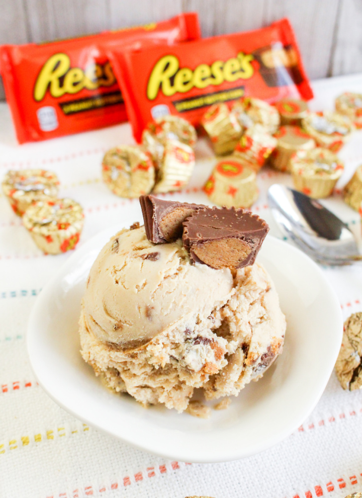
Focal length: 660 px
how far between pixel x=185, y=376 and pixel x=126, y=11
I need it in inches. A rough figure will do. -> 12 in
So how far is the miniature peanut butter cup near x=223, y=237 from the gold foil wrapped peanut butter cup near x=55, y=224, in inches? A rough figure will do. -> 5 in
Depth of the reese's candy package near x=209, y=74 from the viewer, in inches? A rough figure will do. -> 17 in
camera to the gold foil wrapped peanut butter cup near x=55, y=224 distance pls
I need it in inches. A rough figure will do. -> 13 in
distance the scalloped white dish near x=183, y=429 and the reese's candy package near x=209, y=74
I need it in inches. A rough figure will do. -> 11 in
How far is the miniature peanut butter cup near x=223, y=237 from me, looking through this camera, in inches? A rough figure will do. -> 9 in
